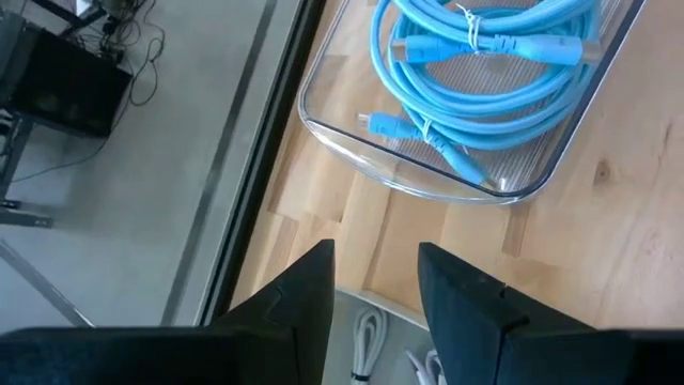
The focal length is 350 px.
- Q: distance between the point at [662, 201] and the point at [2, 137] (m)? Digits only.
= 3.602
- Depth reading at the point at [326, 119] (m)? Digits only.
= 0.346
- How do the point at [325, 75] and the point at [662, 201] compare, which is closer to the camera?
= point at [662, 201]
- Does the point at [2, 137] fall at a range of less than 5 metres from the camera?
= Yes.
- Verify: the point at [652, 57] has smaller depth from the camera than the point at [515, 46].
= No.
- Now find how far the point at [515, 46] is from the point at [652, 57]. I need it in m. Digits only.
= 0.110
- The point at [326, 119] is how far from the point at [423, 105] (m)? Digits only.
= 0.143
